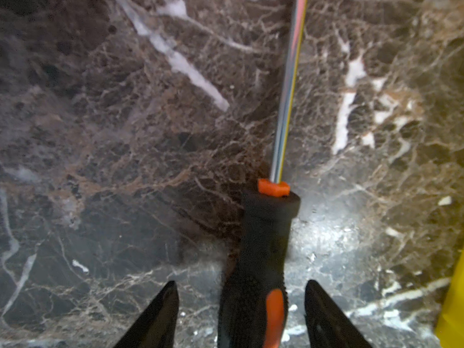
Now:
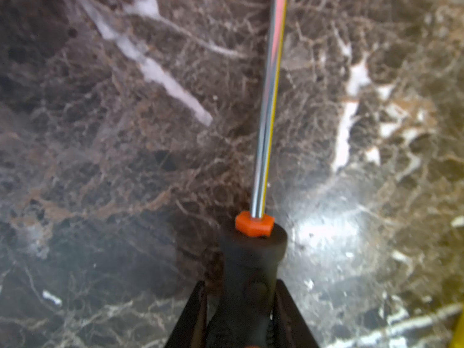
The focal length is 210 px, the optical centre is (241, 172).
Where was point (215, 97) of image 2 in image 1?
[232, 87]
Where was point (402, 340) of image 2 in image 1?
[395, 312]
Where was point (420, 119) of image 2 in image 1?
[409, 108]
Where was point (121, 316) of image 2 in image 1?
[141, 284]
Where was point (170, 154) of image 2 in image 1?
[191, 136]
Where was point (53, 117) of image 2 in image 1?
[91, 101]
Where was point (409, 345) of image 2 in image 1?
[402, 317]
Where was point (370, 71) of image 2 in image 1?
[366, 66]
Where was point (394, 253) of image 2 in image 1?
[388, 229]
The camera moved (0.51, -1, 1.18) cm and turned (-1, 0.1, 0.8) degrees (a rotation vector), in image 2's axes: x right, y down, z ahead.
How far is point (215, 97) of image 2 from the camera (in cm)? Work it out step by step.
In image 1: (232, 87)
Lens distortion: small, but non-square pixels can throw off triangulation
Estimated depth ≈ 7.8 cm
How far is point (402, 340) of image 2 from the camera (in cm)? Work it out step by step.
In image 1: (395, 312)
Lens distortion: small, but non-square pixels can throw off triangulation
Estimated depth ≈ 10.6 cm
